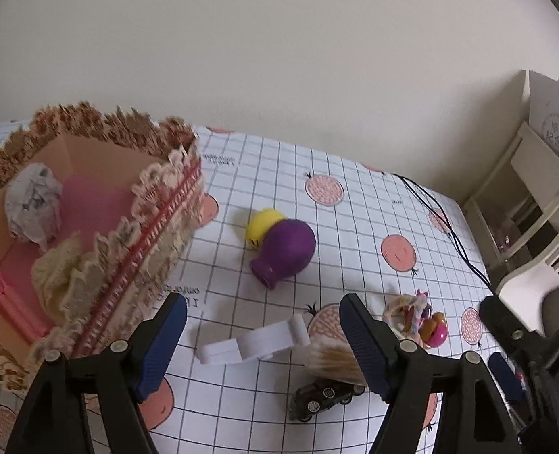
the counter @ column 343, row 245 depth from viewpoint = 31.1 centimetres
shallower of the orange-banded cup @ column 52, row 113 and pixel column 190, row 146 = no orange-banded cup in view
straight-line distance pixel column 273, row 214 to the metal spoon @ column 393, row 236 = not in this picture
